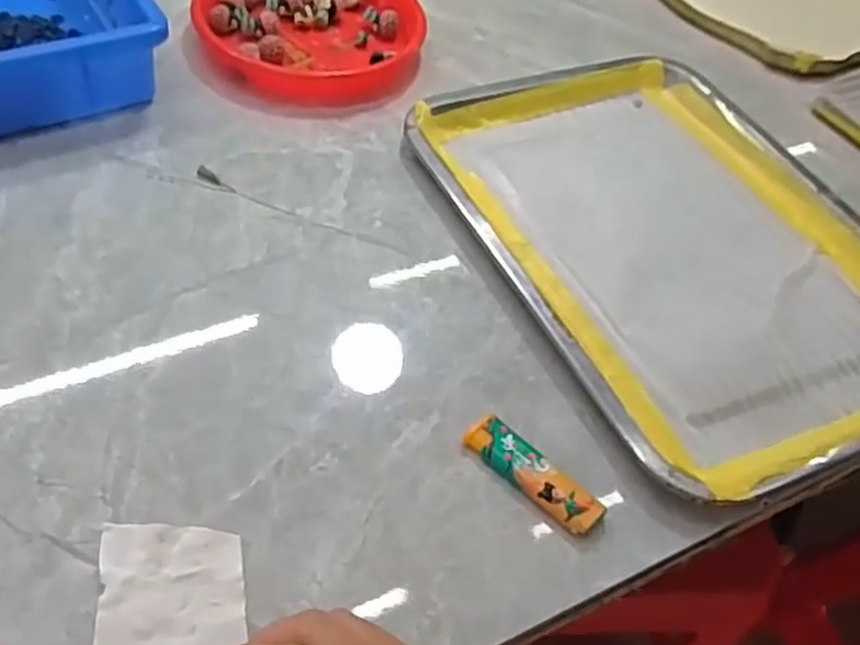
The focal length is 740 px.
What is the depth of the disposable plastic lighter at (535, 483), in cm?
38.3
